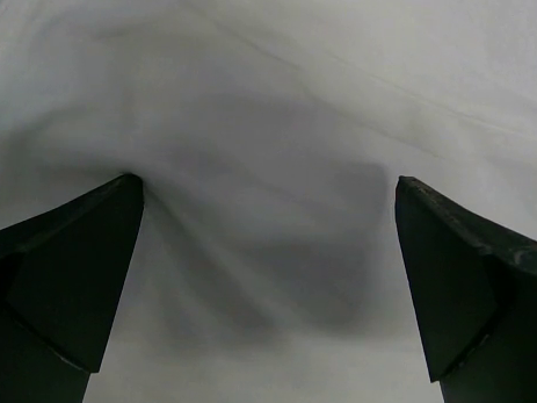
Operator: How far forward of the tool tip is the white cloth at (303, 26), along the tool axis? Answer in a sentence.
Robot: Ignoring sideways offset, the white cloth at (303, 26) is ahead of the fingertips along the approach axis by 39 mm.
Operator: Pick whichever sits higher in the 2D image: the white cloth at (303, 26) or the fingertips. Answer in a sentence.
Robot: In the 2D image, the white cloth at (303, 26) appears higher than the fingertips.
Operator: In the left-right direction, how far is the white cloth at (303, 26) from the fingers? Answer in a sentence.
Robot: The lateral offset of the white cloth at (303, 26) from the gripper fingertips is 12 mm to the right.
